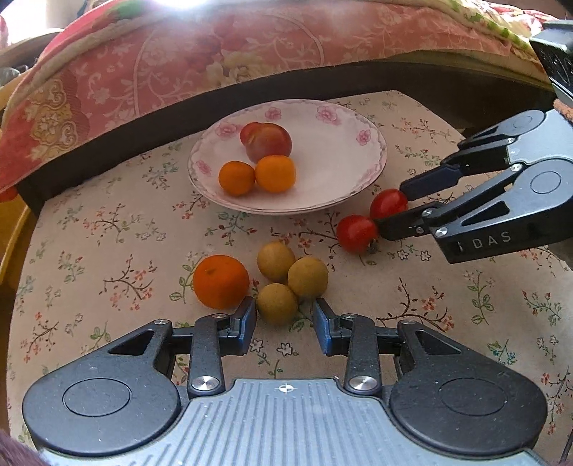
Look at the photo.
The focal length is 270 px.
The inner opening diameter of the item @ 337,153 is 17.3 centimeters.
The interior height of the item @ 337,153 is 2.8 centimeters.
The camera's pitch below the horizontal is 52 degrees.
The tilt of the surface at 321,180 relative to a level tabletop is 3 degrees.
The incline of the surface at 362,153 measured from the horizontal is 41 degrees.
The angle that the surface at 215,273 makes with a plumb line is 79 degrees.
